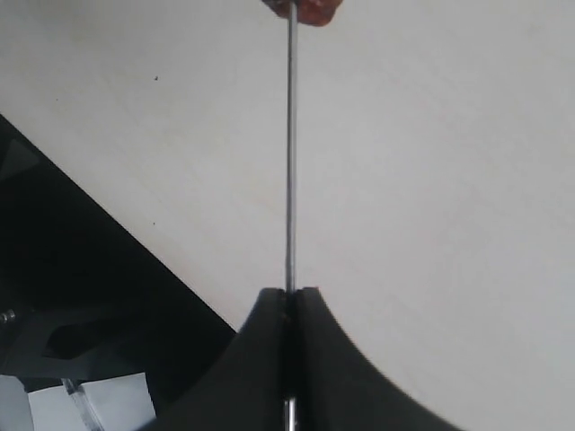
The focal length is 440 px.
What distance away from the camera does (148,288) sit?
0.279m

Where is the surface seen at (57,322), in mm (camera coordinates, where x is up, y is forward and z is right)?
(-87, 310, -158)

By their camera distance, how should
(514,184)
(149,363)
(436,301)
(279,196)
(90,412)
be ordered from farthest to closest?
(90,412)
(149,363)
(279,196)
(436,301)
(514,184)

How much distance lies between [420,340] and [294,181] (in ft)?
0.333

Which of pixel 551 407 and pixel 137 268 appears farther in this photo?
pixel 137 268

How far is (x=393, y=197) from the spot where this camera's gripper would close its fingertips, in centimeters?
11.1

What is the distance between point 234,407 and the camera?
0.215ft

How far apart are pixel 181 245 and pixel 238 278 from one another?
0.040 meters

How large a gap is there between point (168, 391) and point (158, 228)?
191 mm

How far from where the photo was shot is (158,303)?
10.99 inches

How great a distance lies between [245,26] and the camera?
22.5 centimetres

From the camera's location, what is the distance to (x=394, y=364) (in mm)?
228

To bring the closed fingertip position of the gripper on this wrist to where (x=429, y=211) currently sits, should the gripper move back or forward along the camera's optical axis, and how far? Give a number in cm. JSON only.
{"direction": "forward", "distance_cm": 8.9}

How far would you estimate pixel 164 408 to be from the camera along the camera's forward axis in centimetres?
39.3

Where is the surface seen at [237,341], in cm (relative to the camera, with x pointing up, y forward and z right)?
(-2.9, 8.8, -1.0)

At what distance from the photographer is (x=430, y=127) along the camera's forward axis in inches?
7.94

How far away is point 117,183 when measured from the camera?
0.272 m

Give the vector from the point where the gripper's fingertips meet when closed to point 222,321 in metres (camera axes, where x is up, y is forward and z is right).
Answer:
(-0.040, 0.143, -0.039)

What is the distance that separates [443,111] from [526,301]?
93 mm

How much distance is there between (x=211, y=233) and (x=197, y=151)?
48 millimetres

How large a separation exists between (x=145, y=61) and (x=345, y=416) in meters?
0.232

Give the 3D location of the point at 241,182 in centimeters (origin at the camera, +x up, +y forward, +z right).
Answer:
(0.8, 24.2, -2.4)

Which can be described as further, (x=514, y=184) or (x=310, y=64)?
(x=310, y=64)

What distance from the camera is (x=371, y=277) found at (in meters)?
0.225

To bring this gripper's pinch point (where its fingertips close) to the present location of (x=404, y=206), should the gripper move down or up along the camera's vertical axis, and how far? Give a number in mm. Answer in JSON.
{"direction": "up", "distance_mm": 29}

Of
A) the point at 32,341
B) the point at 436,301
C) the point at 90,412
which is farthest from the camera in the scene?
the point at 90,412

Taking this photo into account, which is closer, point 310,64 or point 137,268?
point 310,64
